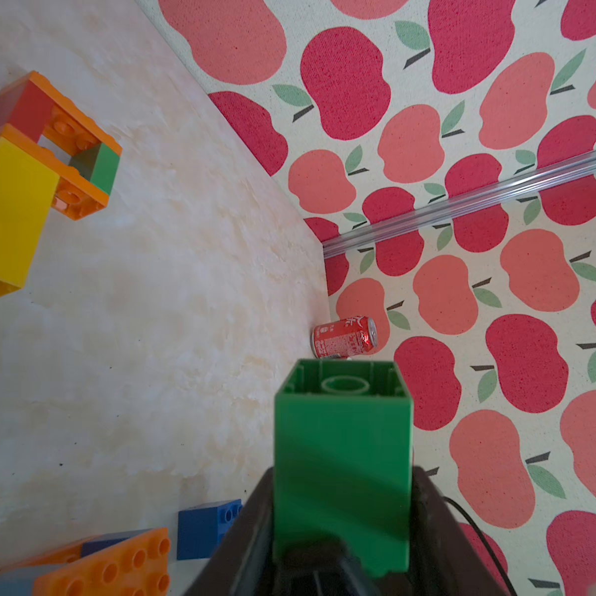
In a mirror-image copy of the picture, is the green brick seen at (x=343, y=428) farther left than the blue brick seen at (x=206, y=528)?
Answer:
yes
If a crop mistakenly cut the blue brick seen at (x=206, y=528) out of the photo, which half was kept, left or right?
Answer:
right
Scrolling through this picture from its lower end, which of the green brick seen at (x=343, y=428) or the blue brick seen at (x=206, y=528) do you come across first?
Answer:
the blue brick
